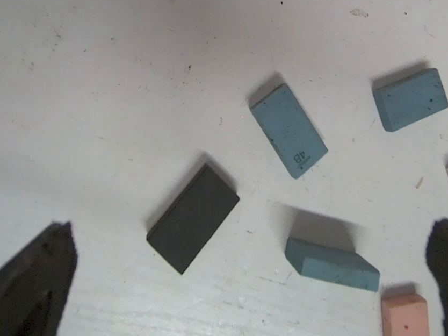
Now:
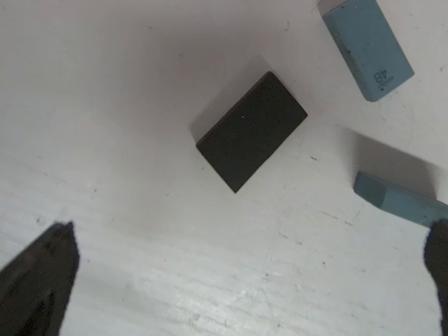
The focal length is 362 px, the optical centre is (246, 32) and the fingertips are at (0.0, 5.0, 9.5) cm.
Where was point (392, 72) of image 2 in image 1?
[309, 152]
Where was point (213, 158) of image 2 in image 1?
[160, 247]
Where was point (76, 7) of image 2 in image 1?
[36, 129]
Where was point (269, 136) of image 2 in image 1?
[208, 219]
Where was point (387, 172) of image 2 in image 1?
[312, 235]
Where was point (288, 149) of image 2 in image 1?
[227, 227]
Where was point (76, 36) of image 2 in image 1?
[37, 154]
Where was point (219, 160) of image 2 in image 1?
[166, 247]
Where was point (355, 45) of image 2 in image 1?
[277, 134]
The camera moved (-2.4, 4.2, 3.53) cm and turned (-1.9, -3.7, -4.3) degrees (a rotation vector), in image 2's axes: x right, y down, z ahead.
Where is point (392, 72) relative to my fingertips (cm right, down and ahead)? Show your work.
Same point in image 1: (309, 152)
Lens distortion: small, but non-square pixels can throw off triangulation
Estimated depth ~ 16.9 cm
Right of the camera = (x - centre x) * depth / focal length = (392 - 246) * 16.9 / 362 = 6.8 cm
Down from the camera = (y - centre y) * depth / focal length = (72 - 32) * 16.9 / 362 = 1.9 cm
Offset = (right, down, depth) - fingertips = (6.8, 1.9, 16.9) - (0.0, 5.0, 9.5) = (6.8, -3.1, 7.4) cm
Would closing now pinch that exact spot? no
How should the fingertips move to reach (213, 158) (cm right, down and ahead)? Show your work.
Same point in image 1: (160, 247)
Lens distortion: small, but non-square pixels can throw off triangulation
Estimated depth ~ 15.1 cm
Right of the camera ~ -1.4 cm
Down from the camera ~ 4.9 cm
Offset = (right, down, depth) - fingertips = (-1.4, 4.9, 15.1) - (0.0, 5.0, 9.5) = (-1.4, -0.1, 5.6) cm
Would closing now pinch that exact spot? no
